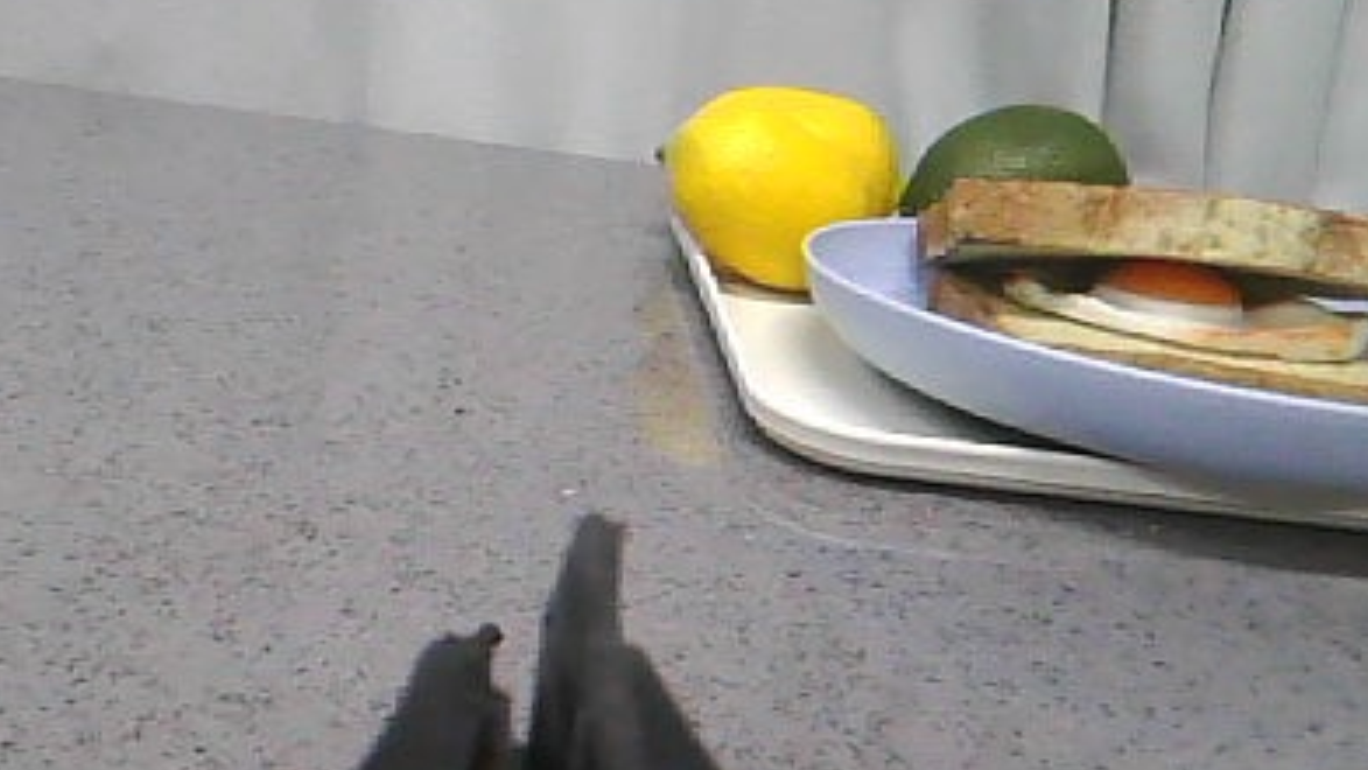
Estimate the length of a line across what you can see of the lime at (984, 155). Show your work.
Physical span ≈ 6.9 cm
Opposite edges: (919, 164), (1106, 139)
Apparent span = √((1106 − 919)² + (164 − 139)²) = 189 px
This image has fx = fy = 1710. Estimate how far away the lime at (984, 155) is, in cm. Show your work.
Depth = focal length × physical span / apparent span = 1710 × 6.9 / 189 = 62.4 cm
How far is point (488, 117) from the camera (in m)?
0.784
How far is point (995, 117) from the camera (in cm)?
65.1
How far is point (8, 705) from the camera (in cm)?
29.8
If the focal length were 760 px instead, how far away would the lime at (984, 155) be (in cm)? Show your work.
Depth = focal length × physical span / apparent span = 760 × 6.9 / 189 = 27.7 cm
